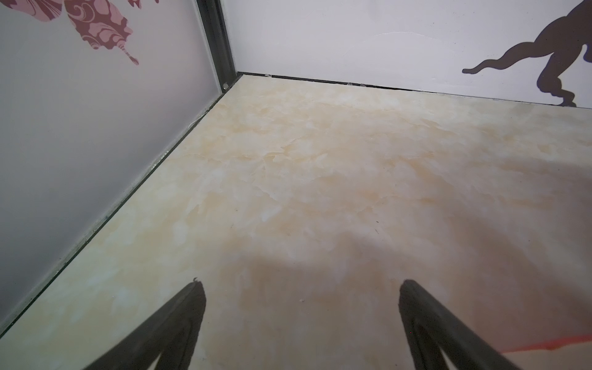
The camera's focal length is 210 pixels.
Query: Give me the difference in range between pixel (259,81) and pixel (498,148), the first being farther. (Unit: centimeters) Tell me briefly.
Result: That's about 11.6 centimetres.
Query: Range to pixel (359,39)? (Unit: centimeters) Tell me briefly.
Result: That's 37.7 centimetres.
Query: Answer this for the image: pixel (475,275) closer to the camera than pixel (209,331)? Return a boolean.
Result: false
Query: What's the z-distance of pixel (337,310) from the camera? (Unit: centimeters) Tell me briefly.
Result: About 15.6 centimetres from the camera.
Query: depth of pixel (142,252)
(Unit: centimeters) Tell me briefly.
Result: Close to 18.1 centimetres.
Query: How far is it from pixel (359,39) over to pixel (475,275)? (Unit: centimeters) Tell me briefly.
Result: That's roughly 37.5 centimetres.
